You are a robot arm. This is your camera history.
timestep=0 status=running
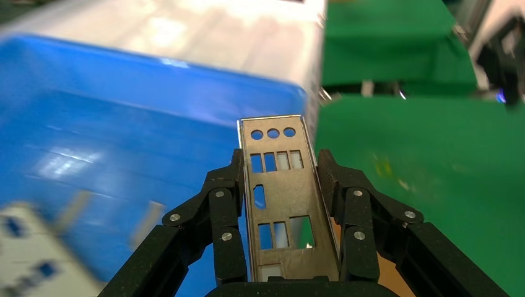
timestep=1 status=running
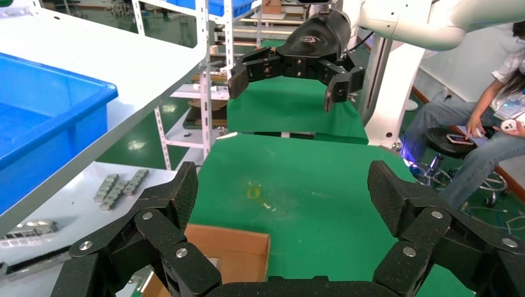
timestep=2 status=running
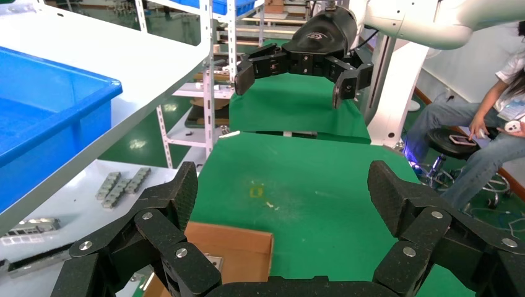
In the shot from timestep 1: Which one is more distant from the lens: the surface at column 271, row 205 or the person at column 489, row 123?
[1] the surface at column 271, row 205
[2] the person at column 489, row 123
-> [2]
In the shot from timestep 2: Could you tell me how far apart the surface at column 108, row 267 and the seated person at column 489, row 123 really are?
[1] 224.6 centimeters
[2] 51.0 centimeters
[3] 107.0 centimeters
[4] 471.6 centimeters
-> [1]
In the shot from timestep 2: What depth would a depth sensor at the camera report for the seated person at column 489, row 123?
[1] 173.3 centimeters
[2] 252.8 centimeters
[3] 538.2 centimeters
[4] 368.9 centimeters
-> [1]
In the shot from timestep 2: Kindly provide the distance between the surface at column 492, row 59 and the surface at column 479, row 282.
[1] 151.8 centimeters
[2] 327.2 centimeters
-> [2]
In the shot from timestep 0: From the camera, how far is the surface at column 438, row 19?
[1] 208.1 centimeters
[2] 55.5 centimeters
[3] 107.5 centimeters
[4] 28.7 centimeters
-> [3]
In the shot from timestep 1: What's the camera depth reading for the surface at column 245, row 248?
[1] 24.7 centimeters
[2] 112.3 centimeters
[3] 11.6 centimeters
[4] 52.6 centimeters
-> [4]
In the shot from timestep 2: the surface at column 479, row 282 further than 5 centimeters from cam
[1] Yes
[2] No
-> [1]
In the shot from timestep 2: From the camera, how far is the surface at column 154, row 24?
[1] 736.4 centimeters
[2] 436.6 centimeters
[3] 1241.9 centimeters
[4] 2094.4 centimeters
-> [2]
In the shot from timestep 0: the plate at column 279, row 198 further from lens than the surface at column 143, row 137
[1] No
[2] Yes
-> [1]
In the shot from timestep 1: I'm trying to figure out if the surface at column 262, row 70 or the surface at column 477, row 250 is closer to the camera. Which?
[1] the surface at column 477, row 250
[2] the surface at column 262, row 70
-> [1]
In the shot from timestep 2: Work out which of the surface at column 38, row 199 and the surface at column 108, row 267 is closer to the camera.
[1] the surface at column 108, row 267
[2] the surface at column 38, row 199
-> [1]
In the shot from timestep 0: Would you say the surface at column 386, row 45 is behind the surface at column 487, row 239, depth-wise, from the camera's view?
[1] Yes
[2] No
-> [1]
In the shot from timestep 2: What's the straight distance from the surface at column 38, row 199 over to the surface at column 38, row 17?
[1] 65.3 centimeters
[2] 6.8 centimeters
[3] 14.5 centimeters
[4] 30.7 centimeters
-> [1]
